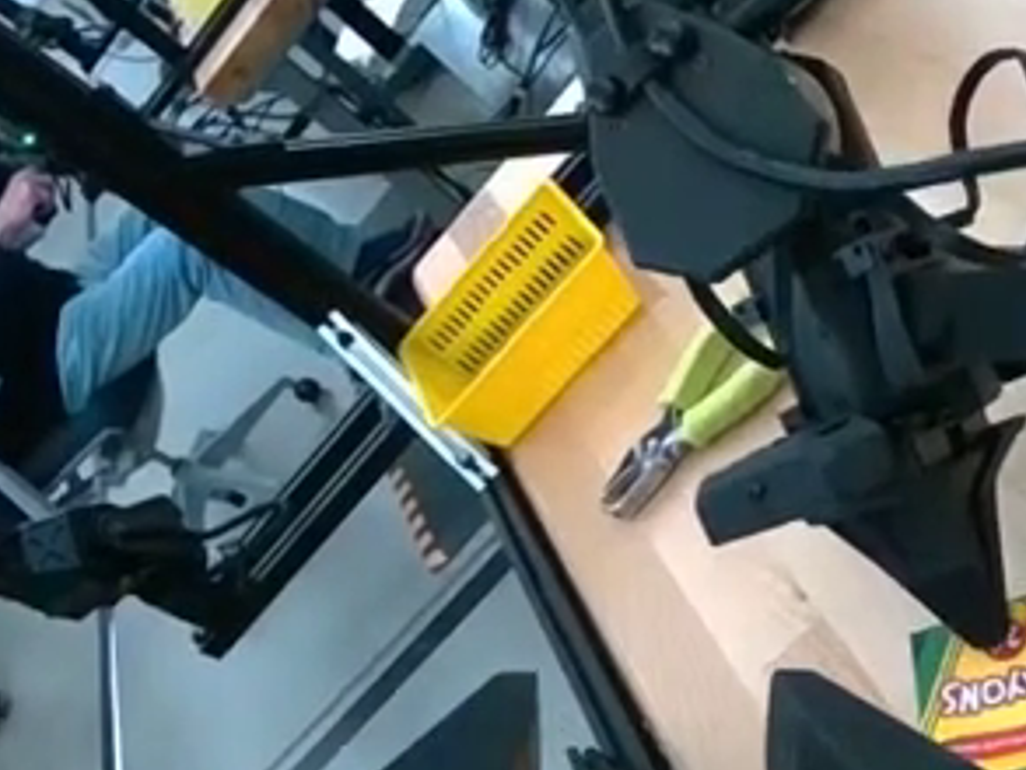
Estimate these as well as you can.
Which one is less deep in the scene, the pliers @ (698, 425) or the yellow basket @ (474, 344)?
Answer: the pliers
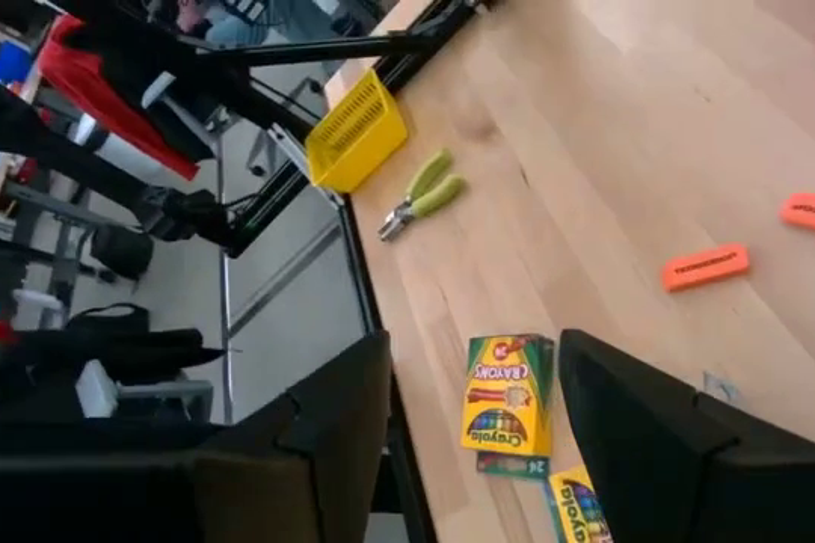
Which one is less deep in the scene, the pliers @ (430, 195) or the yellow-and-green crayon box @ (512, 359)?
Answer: the yellow-and-green crayon box
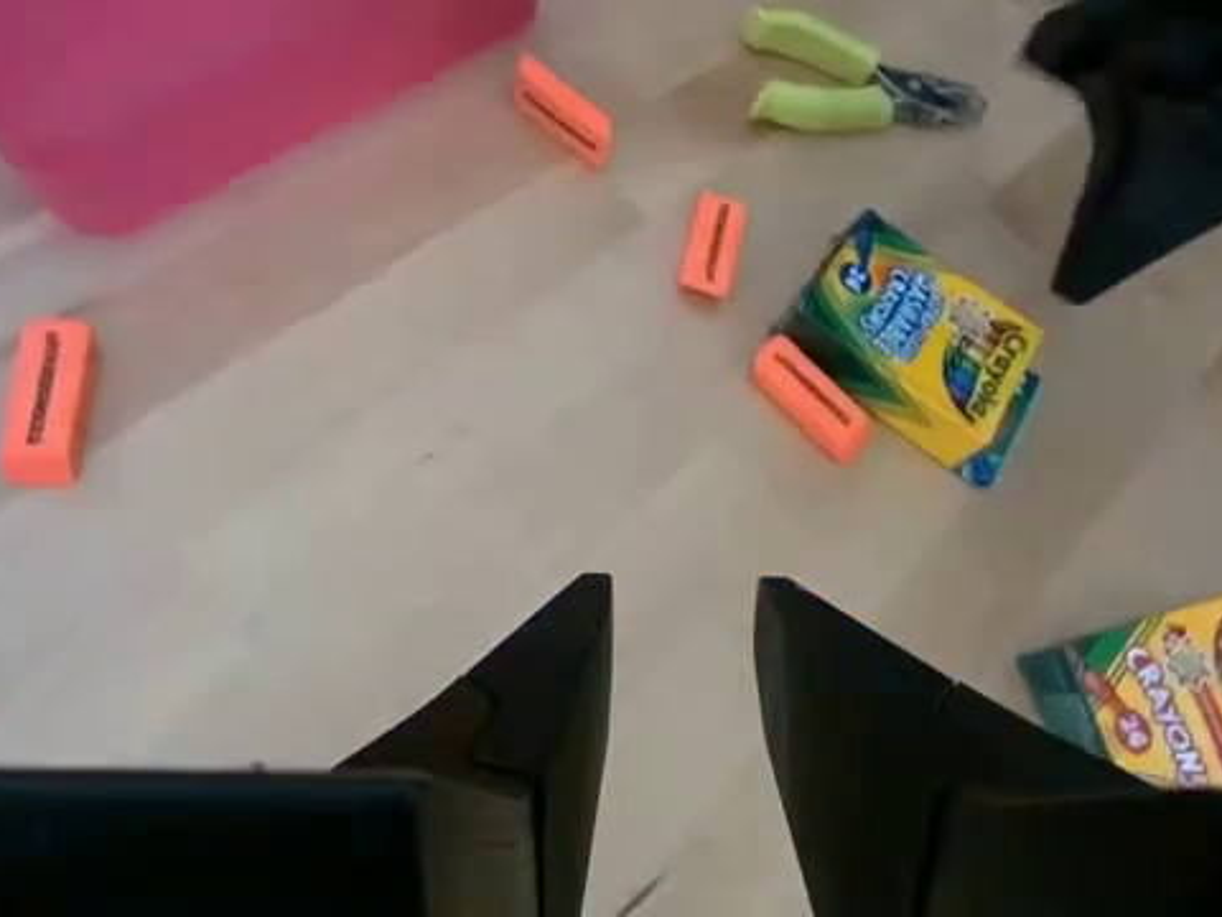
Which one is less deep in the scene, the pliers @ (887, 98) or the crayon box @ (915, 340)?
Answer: the crayon box
